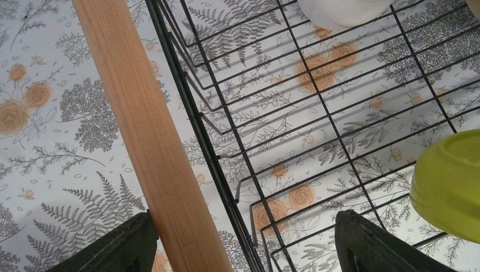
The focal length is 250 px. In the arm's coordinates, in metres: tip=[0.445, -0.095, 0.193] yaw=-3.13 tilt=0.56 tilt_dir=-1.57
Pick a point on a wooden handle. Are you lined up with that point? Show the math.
Wooden handle: at (174, 198)
Spot straight below the gripper: (245, 186)
Offset right in the picture ≈ -0.024 m
Offset up in the picture ≈ 0.012 m (measured parallel to the ground, though from here the point appears below the landing spot)
Picture right, in the arm's axes = (cos(yaw), sin(yaw)) = (cos(-3.13), sin(-3.13)) = (-1.000, -0.012)
Picture up, in the arm's axes = (-sin(yaw), cos(yaw)) = (0.012, -1.000)
Move = offset right × picture right + offset up × picture up = -0.024 × (-1.000, -0.012) + 0.012 × (0.012, -1.000) = (0.024, -0.012) m
New position = tip + move = (0.445, -0.095) + (0.024, -0.012) = (0.469, -0.107) m
Distance to move = √(0.024² + (-0.012)²) = 0.027 m
Lined up (within 0.02 m)? 0.027 ≥ 0.02, so no
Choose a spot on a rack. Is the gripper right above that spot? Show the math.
Rack: at (264, 79)
Spot straight below the gripper: (245, 186)
Offset right in the picture ≈ 0.023 m
Offset up in the picture ≈ 0.124 m
Picture right, in the arm's axes = (cos(yaw), sin(yaw)) = (cos(-3.13), sin(-3.13)) = (-1.000, -0.012)
Picture up, in the arm's axes = (-sin(yaw), cos(yaw)) = (0.012, -1.000)
Move = offset right × picture right + offset up × picture up = 0.023 × (-1.000, -0.012) + 0.124 × (0.012, -1.000) = (-0.022, -0.124) m
New position = tip + move = (0.445, -0.095) + (-0.022, -0.124) = (0.423, -0.219) m
Distance to move = √((-0.022)² + (-0.124)²) = 0.126 m
Lined up (within 0.02 m)? 0.126 ≥ 0.02, so no
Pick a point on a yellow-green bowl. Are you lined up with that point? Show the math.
Yellow-green bowl: at (445, 181)
Spot straight below the gripper: (245, 186)
Offset right in the picture ≈ 0.156 m
Offset up in the picture ≈ 0.008 m
Picture right, in the arm's axes = (cos(yaw), sin(yaw)) = (cos(-3.13), sin(-3.13)) = (-1.000, -0.012)
Picture up, in the arm's axes = (-sin(yaw), cos(yaw)) = (0.012, -1.000)
Move = offset right × picture right + offset up × picture up = 0.156 × (-1.000, -0.012) + 0.008 × (0.012, -1.000) = (-0.156, -0.010) m
New position = tip + move = (0.445, -0.095) + (-0.156, -0.010) = (0.289, -0.105) m
Distance to move = √((-0.156)² + (-0.010)²) = 0.156 m
Lined up (within 0.02 m)? 0.156 ≥ 0.02, so no
